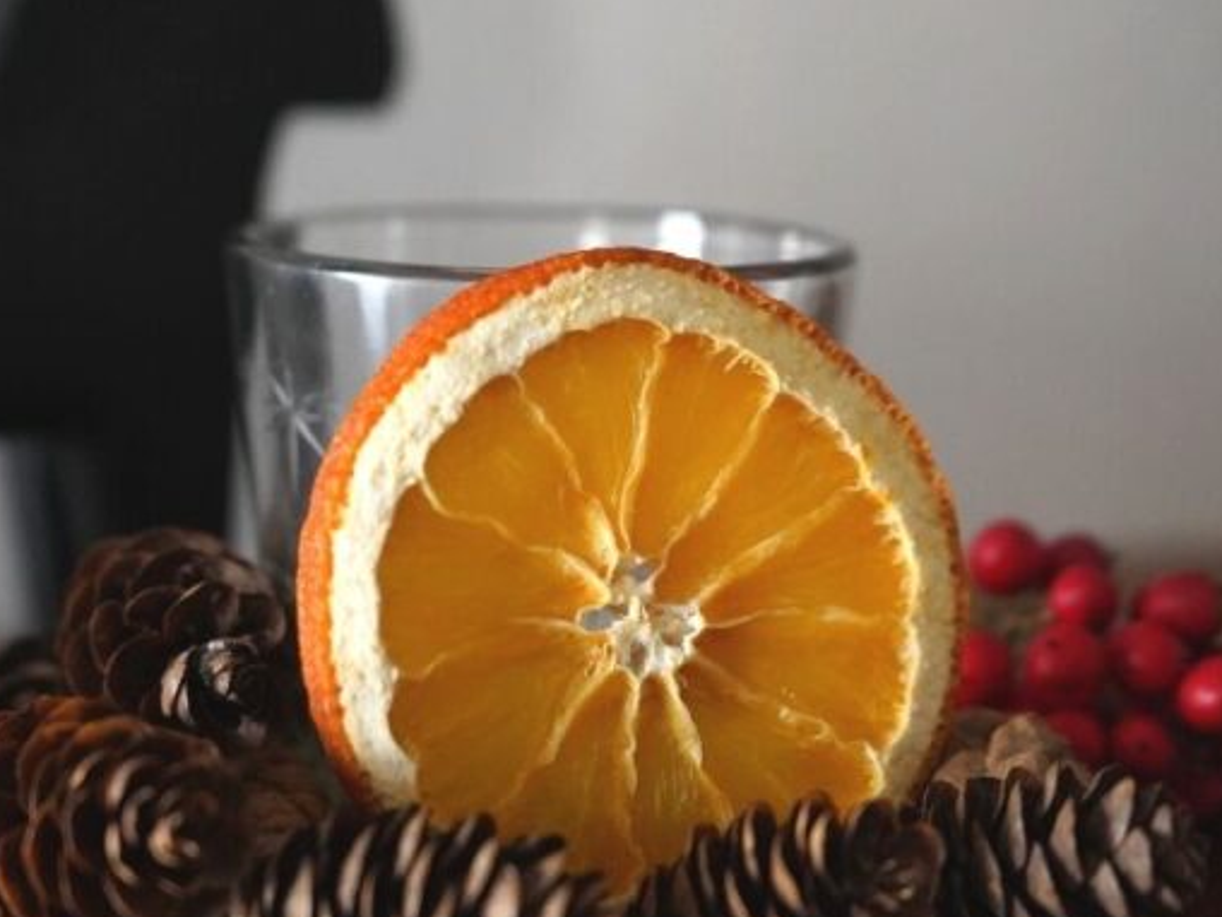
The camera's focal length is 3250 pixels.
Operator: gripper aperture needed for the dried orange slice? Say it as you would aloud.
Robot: six centimetres
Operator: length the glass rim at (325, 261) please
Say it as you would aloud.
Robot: seven centimetres
